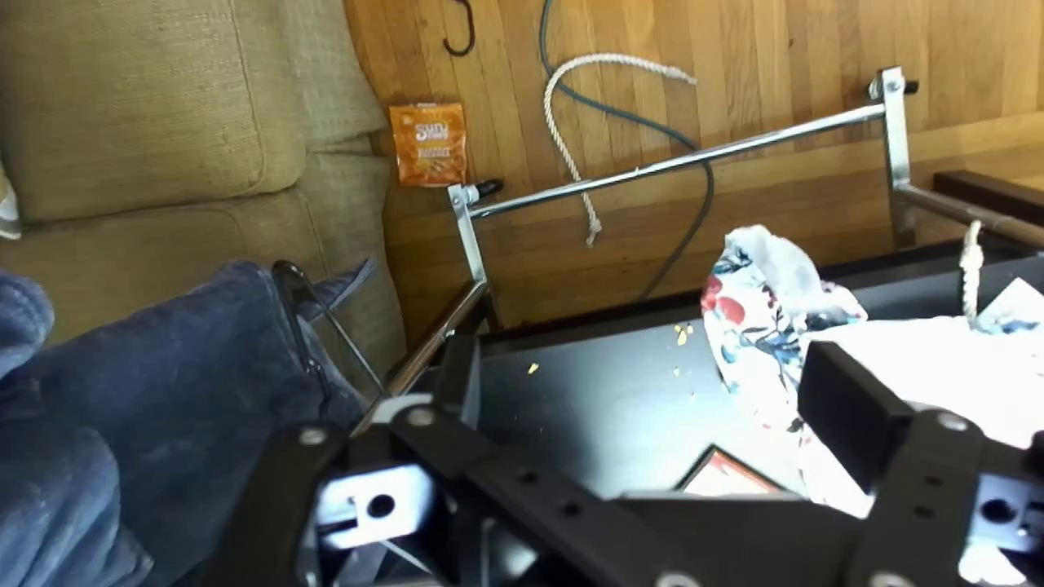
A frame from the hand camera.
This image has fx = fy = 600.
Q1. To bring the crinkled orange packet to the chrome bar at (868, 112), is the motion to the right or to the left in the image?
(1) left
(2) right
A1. 2

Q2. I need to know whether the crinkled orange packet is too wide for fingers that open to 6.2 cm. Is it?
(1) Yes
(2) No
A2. 1

